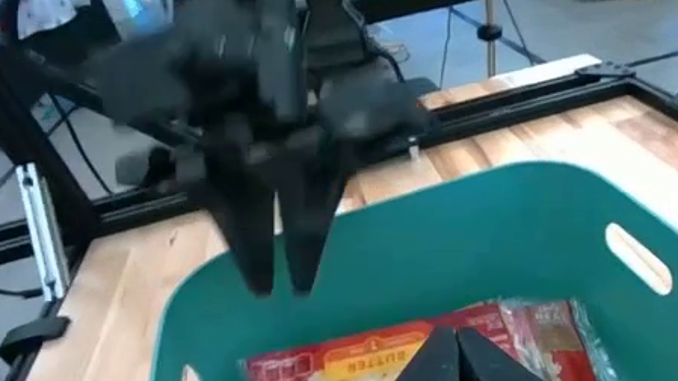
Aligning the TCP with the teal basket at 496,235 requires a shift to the right.
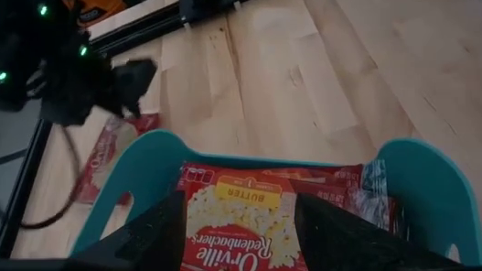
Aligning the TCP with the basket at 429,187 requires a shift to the right.
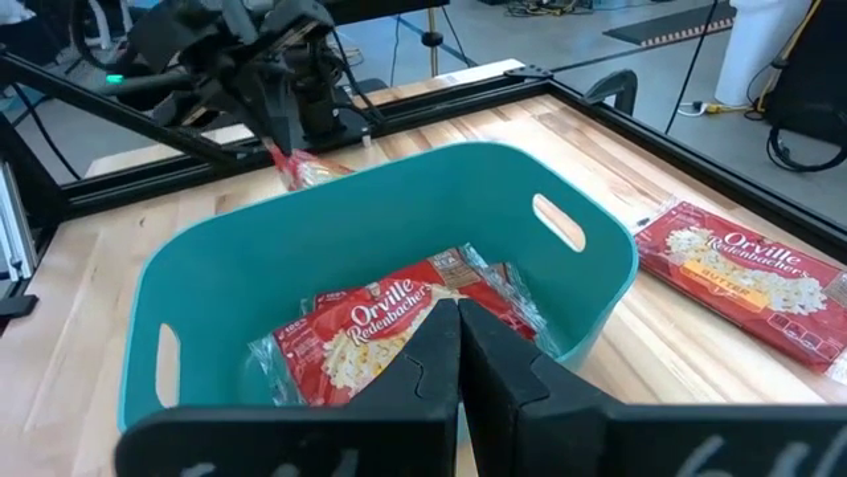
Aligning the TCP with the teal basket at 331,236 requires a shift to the left.
